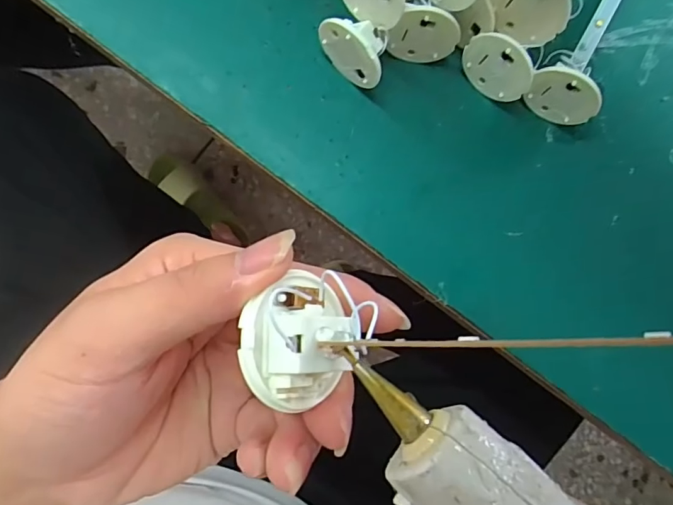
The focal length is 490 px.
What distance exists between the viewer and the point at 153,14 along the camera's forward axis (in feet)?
0.839

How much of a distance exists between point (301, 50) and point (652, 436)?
779 millimetres

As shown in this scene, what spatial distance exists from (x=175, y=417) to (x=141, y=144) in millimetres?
927

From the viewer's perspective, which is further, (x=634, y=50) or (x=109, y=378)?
(x=634, y=50)

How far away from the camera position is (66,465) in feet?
0.468

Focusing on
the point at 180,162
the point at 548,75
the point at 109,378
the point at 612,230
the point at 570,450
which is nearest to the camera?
the point at 109,378

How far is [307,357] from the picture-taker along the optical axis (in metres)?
0.122

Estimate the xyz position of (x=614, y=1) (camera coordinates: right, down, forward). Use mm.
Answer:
(157, -142, 274)

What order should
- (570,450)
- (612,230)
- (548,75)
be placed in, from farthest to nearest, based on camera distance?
(570,450) > (612,230) > (548,75)

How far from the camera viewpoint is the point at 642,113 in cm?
28.6

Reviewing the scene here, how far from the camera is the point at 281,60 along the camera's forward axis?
26.1 cm

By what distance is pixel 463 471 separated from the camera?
111 millimetres

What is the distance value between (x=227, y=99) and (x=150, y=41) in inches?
1.97

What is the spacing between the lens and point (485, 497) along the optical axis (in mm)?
109

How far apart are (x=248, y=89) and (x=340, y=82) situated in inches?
1.96

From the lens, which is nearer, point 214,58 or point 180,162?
point 214,58

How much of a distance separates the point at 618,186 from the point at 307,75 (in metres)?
0.187

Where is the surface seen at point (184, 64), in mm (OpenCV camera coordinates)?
(-80, -99, 255)

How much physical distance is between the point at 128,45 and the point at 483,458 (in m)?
0.252

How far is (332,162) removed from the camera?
260 millimetres

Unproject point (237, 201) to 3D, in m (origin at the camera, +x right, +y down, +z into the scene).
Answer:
(-0.201, -0.104, 0.980)

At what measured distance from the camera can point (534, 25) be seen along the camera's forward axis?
239 mm

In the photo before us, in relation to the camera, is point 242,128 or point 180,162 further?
point 180,162
